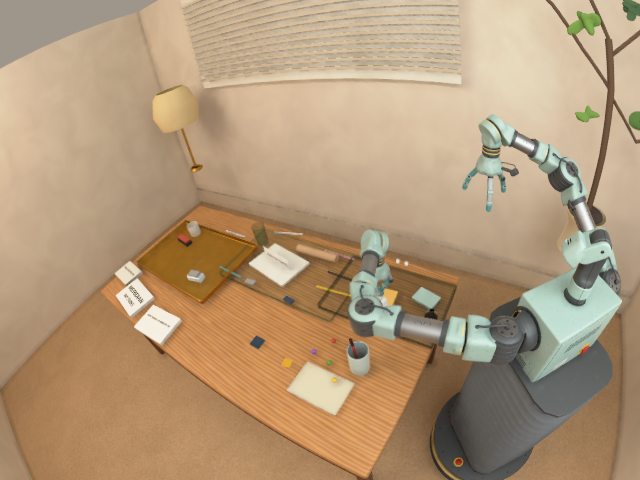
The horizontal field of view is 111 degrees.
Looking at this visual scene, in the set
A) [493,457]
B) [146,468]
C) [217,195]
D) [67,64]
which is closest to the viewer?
[493,457]

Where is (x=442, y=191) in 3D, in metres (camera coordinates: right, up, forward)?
(0.852, 0.337, 2.172)

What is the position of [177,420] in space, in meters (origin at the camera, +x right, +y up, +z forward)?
(-0.945, -1.197, 1.821)

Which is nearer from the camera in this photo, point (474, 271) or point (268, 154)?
point (474, 271)

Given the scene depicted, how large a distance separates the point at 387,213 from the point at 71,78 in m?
3.152

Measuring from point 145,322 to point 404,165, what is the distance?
6.265 feet

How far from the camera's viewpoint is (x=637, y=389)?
1.166 m

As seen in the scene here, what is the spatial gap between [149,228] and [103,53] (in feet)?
6.593

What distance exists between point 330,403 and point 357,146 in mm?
1783

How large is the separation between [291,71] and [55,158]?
2304 mm

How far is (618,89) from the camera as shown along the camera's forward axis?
3.594ft

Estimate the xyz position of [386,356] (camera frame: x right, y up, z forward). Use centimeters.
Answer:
(26.3, -46.1, 123.4)

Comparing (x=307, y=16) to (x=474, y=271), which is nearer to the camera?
(x=307, y=16)

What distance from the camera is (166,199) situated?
3.563m

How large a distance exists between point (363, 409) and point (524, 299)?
0.691 m

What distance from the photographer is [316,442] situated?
3.294 feet

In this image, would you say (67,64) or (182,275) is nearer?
(182,275)

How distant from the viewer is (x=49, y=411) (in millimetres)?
1850

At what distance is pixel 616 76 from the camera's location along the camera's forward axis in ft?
3.491

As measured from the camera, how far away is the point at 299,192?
2978 millimetres

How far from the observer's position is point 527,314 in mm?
690

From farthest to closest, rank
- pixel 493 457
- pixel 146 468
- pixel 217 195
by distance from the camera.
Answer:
pixel 217 195 → pixel 146 468 → pixel 493 457

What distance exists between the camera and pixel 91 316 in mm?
2680
